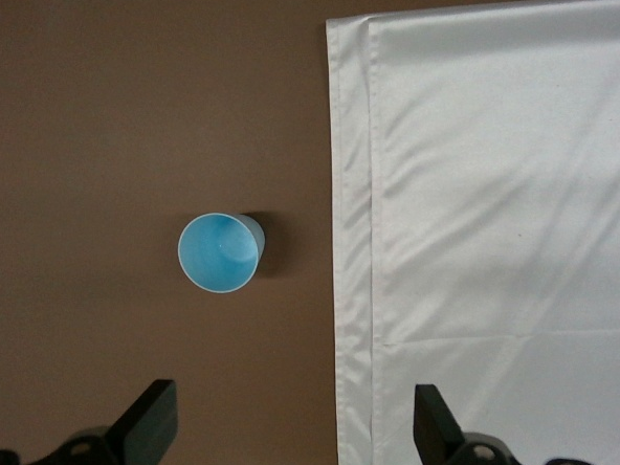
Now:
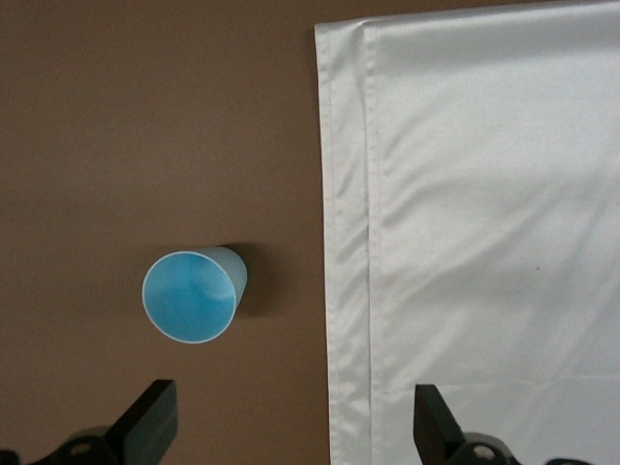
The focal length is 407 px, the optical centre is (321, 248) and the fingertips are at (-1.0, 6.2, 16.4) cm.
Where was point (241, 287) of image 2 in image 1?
[261, 248]
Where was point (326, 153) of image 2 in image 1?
[335, 132]
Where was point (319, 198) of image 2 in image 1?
[329, 172]
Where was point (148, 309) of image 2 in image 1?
[182, 262]
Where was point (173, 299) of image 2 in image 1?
[203, 255]
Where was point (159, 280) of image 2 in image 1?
[193, 238]
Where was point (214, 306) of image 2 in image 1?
[237, 264]
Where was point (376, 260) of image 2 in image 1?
[378, 226]
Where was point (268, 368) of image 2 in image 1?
[282, 320]
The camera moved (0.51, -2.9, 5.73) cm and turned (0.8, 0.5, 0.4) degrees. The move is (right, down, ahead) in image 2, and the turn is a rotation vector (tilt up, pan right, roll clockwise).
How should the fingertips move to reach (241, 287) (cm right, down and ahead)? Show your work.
Match in image 1: (261, 248)
Lens distortion: small
With the camera's turn undone = (261, 248) rotated by (-0.8, -0.5, -0.4) degrees = (257, 254)
Parallax in y = 254 - 287 = -33 px
Pixels from centre = 254 - 248 = 6 px
Depth = (focal length · move down - pixels from centre · move ahead) / parallax = (407 · (-2.9) - 6 · 5.73) / (-33) = (-1180.3 - 34.38) / (-33) = -1214.68 / (-33) = 36.8 cm
Right of the camera = (x - centre x) · depth / focal length = (241 - 321) · 36.8 / 407 = -7.2 cm
Down from the camera = (y - centre y) · depth / focal length = (287 - 248) · 36.8 / 407 = 3.5 cm
Offset = (right, down, depth) - fingertips = (-7.2, 3.5, 36.8) - (-1.0, 6.2, 16.4) = (-6.2, -2.7, 20.4) cm
Between the fingers? no
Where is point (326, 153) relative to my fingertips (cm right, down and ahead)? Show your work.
Match in image 1: (335, 132)
Lens distortion: small
With the camera's turn undone = (335, 132) rotated by (-0.8, -0.5, -0.4) degrees = (331, 138)
Parallax in y = 138 - 153 = -15 px
Pixels from centre = 138 - 248 = -110 px
Depth = (focal length · move down - pixels from centre · move ahead) / parallax = (407 · (-2.9) - (-110) · 5.73) / (-15) = (-1180.3 - (-630.3)) / (-15) = -550 / (-15) = 36.7 cm
Right of the camera = (x - centre x) · depth / focal length = (326 - 321) · 36.7 / 407 = 0.5 cm
Down from the camera = (y - centre y) · depth / focal length = (153 - 248) · 36.7 / 407 = -8.6 cm
Offset = (right, down, depth) - fingertips = (0.5, -8.6, 36.7) - (-1.0, 6.2, 16.4) = (1.5, -14.8, 20.3) cm
Between the fingers? no
